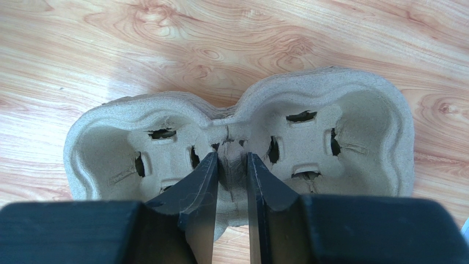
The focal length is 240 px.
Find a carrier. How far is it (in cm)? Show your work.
Pixel: (237, 137)
Opposite edges: (69, 184), (414, 133)
Size in the image = √((414 − 69)² + (184 − 133)²) = 349 px
Real size ≈ 21.7 cm
Depth = focal length × real size ÷ size in the image = 240 × 21.7 ÷ 349 = 14.9 cm
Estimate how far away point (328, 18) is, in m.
0.199
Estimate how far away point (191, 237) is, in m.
0.070
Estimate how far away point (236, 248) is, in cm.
25.4
